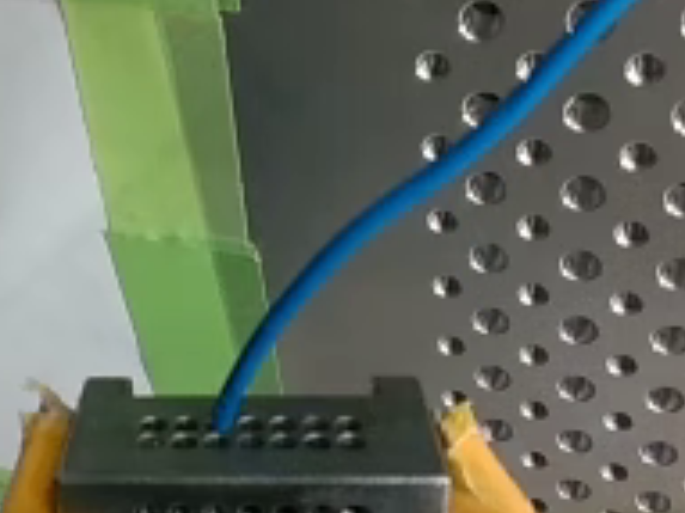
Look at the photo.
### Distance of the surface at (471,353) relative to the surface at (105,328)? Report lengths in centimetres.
Straight line: 11.0 centimetres.

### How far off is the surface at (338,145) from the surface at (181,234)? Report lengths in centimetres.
They're about 5.6 centimetres apart.

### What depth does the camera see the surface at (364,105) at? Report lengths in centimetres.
23.9 centimetres or so.

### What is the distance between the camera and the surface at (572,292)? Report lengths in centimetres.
Close to 25.8 centimetres.

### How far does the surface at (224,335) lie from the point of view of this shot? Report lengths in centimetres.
Roughly 30.3 centimetres.

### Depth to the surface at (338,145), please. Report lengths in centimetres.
Roughly 24.8 centimetres from the viewpoint.

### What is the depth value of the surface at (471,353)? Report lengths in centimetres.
28.0 centimetres from the camera.

